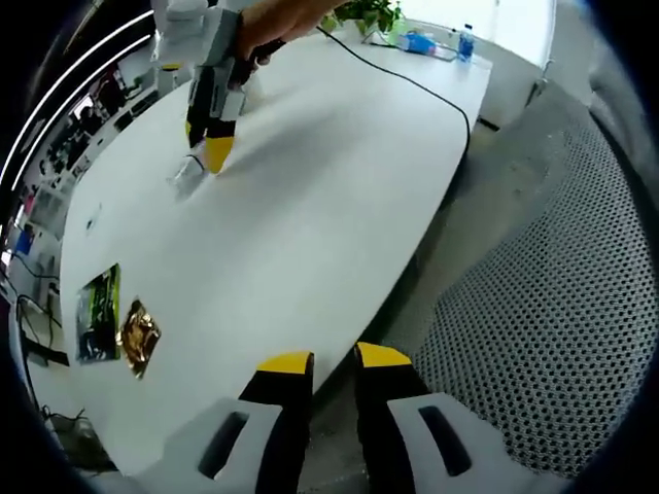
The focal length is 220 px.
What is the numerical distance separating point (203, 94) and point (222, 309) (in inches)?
8.95

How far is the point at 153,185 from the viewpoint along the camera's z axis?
0.771 feet

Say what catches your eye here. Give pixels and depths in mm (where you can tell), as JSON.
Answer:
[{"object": "grey mesh chair", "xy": [545, 309]}, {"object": "blue-capped bottle", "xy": [465, 41]}, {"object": "table", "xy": [309, 206], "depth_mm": 189}, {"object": "black cable", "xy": [402, 76]}]

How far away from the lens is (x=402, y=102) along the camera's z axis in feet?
0.94

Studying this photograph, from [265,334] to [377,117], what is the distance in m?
0.29

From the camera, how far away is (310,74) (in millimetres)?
382

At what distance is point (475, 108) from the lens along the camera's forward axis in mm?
293

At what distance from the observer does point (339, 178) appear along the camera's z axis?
203 mm

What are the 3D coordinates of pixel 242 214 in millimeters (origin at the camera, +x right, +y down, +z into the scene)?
(-85, -30, 190)

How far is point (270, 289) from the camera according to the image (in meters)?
0.15

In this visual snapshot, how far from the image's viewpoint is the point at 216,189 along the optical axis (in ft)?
0.69

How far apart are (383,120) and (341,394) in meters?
0.31

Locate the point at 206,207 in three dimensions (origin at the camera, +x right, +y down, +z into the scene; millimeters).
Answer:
(-133, -42, 200)

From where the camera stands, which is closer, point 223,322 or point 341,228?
point 223,322

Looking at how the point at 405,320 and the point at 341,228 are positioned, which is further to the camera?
the point at 341,228

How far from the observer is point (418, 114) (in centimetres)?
26.5

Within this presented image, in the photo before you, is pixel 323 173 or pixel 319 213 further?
pixel 323 173

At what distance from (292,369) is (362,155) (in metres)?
0.21
